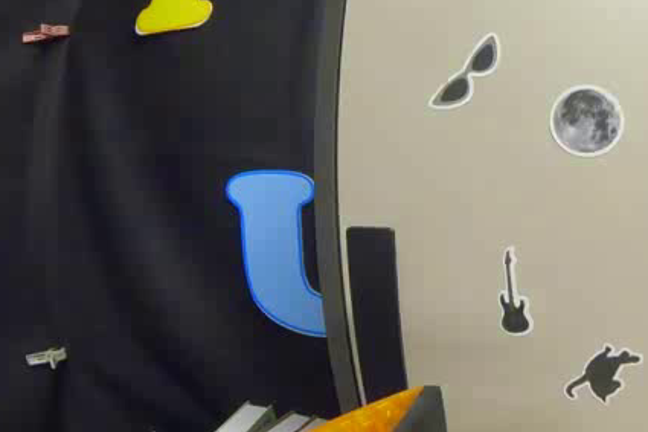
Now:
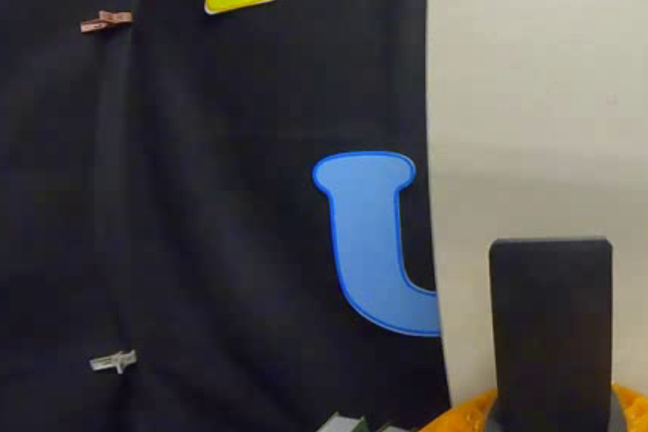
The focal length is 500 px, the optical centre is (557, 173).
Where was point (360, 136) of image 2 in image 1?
[268, 156]
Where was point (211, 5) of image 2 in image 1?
[141, 26]
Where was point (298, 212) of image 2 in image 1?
[212, 223]
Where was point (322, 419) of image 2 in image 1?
[233, 407]
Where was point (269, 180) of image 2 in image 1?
[187, 192]
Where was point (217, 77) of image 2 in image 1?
[145, 94]
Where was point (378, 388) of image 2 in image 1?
[280, 381]
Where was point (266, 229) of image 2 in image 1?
[182, 234]
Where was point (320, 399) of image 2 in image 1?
[229, 391]
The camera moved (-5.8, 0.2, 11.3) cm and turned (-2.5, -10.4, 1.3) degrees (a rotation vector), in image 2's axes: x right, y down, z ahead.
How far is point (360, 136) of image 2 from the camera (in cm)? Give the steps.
Same point in image 1: (268, 156)
Lens distortion: too large to triangulate
Depth by eye ≈ 66.6 cm
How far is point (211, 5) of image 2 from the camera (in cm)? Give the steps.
Same point in image 1: (141, 26)
Lens distortion: too large to triangulate
Depth by eye ≈ 66.4 cm
